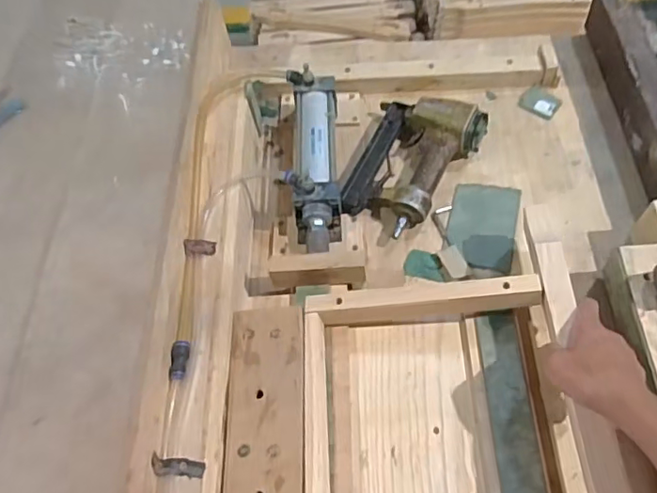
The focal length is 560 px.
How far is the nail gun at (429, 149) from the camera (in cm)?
79.6
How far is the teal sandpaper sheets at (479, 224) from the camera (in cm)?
76.2
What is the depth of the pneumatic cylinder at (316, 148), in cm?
76.8
